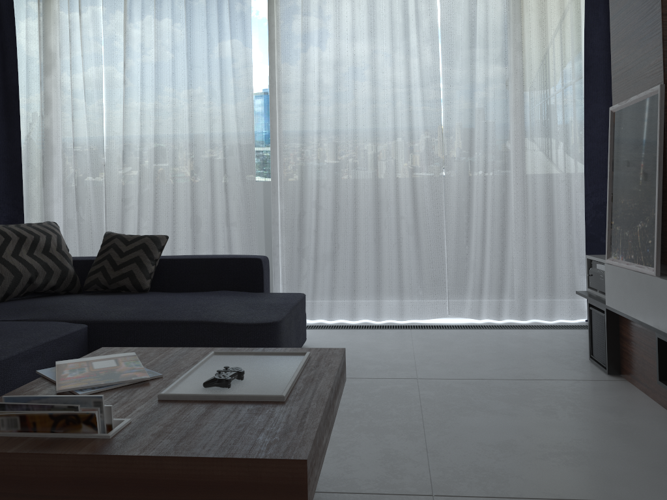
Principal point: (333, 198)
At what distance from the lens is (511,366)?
9.04 ft

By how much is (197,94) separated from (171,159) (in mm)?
501

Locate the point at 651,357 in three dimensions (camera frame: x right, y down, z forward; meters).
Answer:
(1.25, 0.62, 2.27)

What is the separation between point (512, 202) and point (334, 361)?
2503 mm

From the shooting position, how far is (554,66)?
12.5 ft

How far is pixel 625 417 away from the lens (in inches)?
81.8

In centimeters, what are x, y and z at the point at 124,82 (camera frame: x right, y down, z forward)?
(-148, -83, 408)

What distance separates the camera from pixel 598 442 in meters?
1.87

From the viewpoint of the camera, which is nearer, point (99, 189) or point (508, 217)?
point (508, 217)

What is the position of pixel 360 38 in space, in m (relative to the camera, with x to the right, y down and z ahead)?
(0.19, -1.10, 3.95)

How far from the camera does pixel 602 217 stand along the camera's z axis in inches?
146

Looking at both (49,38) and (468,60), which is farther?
(49,38)

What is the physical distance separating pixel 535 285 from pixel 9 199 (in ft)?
12.3

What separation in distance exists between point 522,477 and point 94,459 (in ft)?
3.88

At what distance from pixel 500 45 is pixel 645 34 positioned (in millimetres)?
1612

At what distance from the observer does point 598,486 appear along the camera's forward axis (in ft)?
5.18

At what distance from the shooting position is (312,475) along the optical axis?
1.07 meters

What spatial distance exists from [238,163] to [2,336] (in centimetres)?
210

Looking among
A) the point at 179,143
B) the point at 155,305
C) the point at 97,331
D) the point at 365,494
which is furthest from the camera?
the point at 179,143

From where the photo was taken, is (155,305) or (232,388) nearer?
(232,388)

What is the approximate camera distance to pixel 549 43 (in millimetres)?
3802

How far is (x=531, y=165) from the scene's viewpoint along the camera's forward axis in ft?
12.5

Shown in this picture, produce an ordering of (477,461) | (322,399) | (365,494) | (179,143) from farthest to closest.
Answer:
(179,143) > (477,461) > (365,494) > (322,399)
